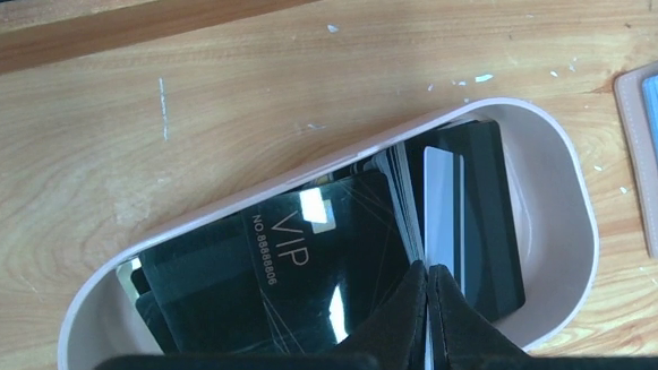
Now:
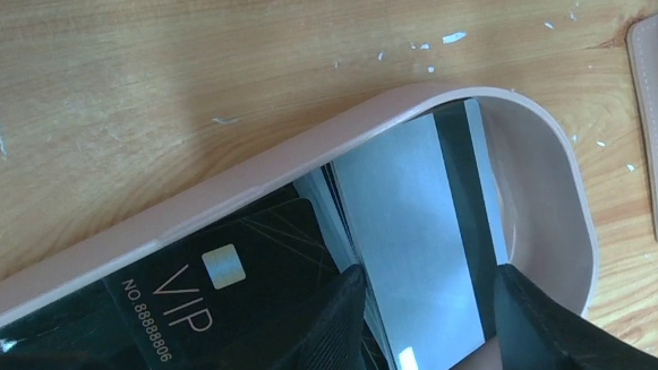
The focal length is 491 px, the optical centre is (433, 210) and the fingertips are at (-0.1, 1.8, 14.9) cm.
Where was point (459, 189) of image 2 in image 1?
[489, 181]
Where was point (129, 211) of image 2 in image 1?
[243, 186]
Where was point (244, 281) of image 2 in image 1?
[334, 230]
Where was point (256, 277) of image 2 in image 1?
[343, 228]
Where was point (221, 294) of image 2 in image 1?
[317, 238]
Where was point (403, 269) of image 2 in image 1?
[448, 240]
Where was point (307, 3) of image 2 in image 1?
[381, 48]
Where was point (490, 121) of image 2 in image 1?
[512, 137]
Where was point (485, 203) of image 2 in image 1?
[509, 195]
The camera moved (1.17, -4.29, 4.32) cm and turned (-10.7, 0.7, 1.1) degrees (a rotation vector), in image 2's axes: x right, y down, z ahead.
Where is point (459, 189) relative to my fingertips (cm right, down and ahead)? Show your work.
Match in image 1: (489, 181)
Lens distortion: small
Without the rotation = (489, 181) rotated by (10.7, -0.7, -1.1) degrees = (483, 86)
Disparity in y = 86 − 189 = -103 px
Pixels from centre = 86 − 210 = -124 px
Depth = (focal length × move down − pixels from centre × move ahead) / disparity = (491 × (-4.29) − (-124) × 4.32) / (-103) = (-2106.39 − (-535.68)) / (-103) = -1570.71 / (-103) = 15.2 cm
Right of the camera = (x − centre x) × depth / focal length = (459 − 433) × 15.2 / 491 = 0.8 cm
Down from the camera = (y − centre y) × depth / focal length = (189 − 210) × 15.2 / 491 = -0.7 cm
From the fingertips = (right, down, depth) − fingertips = (0.8, -0.7, 15.2) − (-0.1, 1.8, 14.9) = (0.9, -2.5, 0.3) cm
Between the fingers? no
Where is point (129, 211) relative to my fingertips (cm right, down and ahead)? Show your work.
Match in image 1: (243, 186)
Lens distortion: small
Without the rotation = (243, 186) rotated by (10.7, -0.7, -1.1) degrees = (230, 96)
Disparity in y = 96 − 211 = -115 px
Pixels from centre = 96 − 210 = -114 px
Depth = (focal length × move down − pixels from centre × move ahead) / disparity = (491 × (-4.29) − (-114) × 4.32) / (-115) = (-2106.39 − (-492.48)) / (-115) = -1613.91 / (-115) = 14.0 cm
Right of the camera = (x − centre x) × depth / focal length = (129 − 433) × 14.0 / 491 = -8.7 cm
Down from the camera = (y − centre y) × depth / focal length = (211 − 210) × 14.0 / 491 = 0.0 cm
From the fingertips = (right, down, depth) − fingertips = (-8.7, 0.0, 14.0) − (-0.1, 1.8, 14.9) = (-8.6, -1.8, -0.9) cm
Between the fingers? no
